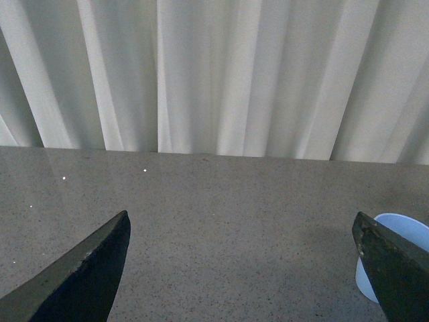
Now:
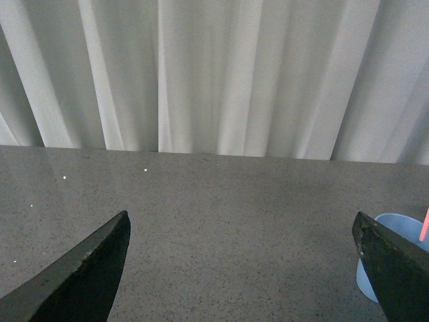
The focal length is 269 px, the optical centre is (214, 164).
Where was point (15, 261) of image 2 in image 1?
[14, 262]
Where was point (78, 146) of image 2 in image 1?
[78, 147]
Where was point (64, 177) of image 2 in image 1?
[64, 177]
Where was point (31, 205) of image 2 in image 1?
[30, 206]
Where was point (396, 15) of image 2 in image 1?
[395, 15]
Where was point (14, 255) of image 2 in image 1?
[13, 256]
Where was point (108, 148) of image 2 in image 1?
[107, 149]
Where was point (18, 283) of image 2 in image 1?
[17, 284]
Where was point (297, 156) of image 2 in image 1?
[296, 156]
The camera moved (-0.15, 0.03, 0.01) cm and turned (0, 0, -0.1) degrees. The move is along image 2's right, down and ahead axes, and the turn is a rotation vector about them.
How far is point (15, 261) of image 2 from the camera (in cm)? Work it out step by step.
Match in image 1: (14, 262)
Lens distortion: small
With the camera's turn undone = (14, 262) rotated by (0, 0, 0.1) degrees = (14, 262)
Shift in x = 14 − 15 = -1 px, too small to triangulate
Estimated depth ≈ 39.0 cm
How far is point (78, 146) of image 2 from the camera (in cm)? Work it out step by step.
Match in image 1: (78, 147)
Lens distortion: small
With the camera's turn undone = (78, 147) rotated by (0, 0, 0.1) degrees = (78, 147)
Shift in y = 147 − 146 = 1 px, too small to triangulate
Estimated depth ≈ 69.6 cm
